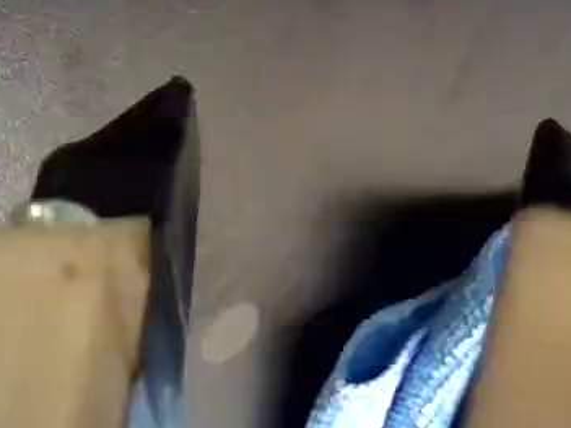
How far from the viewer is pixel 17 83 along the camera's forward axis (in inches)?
3.99

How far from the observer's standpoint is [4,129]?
0.339 feet

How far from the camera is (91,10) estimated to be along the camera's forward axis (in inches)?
4.01

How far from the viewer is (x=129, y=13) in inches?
4.12

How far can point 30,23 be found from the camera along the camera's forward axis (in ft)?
0.323

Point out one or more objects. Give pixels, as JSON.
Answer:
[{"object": "cloth", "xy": [389, 415]}]

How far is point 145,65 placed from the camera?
0.109 metres

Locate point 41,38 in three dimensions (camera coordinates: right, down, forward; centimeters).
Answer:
(-2.8, -2.0, 10.0)

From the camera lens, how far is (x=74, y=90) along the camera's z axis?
0.106 metres

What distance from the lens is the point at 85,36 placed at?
0.103 metres
